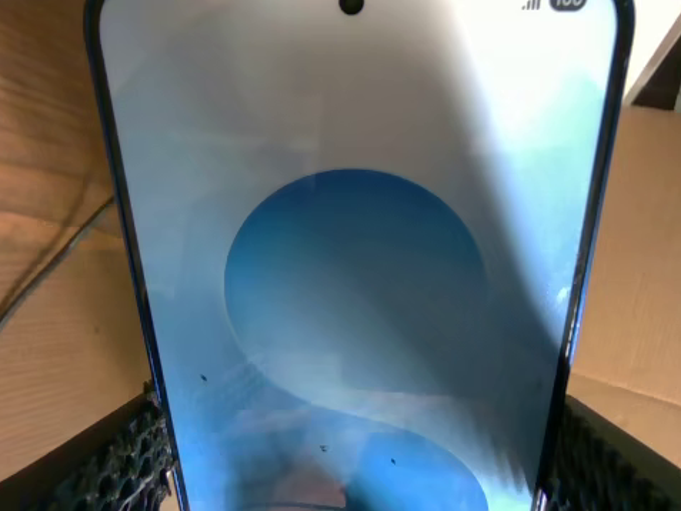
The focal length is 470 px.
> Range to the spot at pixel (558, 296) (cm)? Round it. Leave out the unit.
7
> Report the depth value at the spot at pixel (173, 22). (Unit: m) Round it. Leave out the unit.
0.06
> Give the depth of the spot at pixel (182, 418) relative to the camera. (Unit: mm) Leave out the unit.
88
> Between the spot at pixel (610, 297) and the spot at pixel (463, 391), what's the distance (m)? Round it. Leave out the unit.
0.68
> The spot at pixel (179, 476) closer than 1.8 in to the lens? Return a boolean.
false
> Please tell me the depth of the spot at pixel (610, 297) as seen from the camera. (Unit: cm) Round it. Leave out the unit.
65
